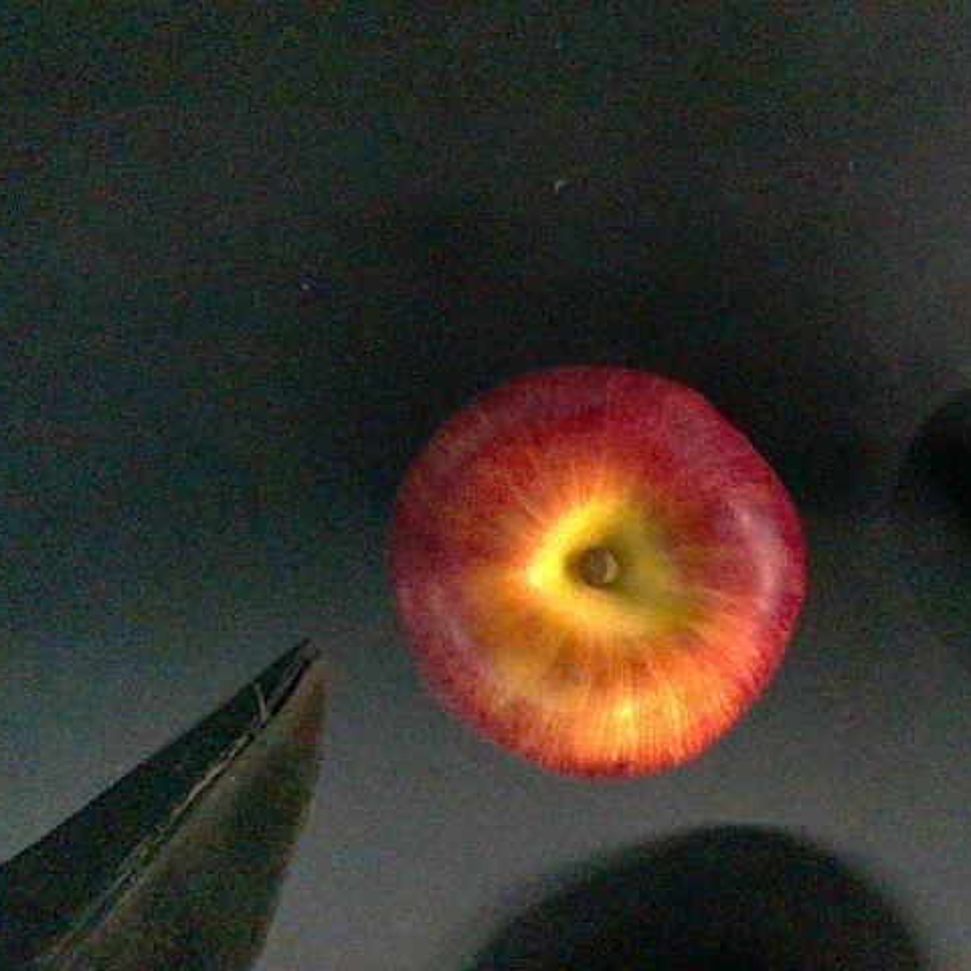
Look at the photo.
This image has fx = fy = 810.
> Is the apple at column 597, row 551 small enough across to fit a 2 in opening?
no
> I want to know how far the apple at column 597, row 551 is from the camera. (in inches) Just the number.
5.5
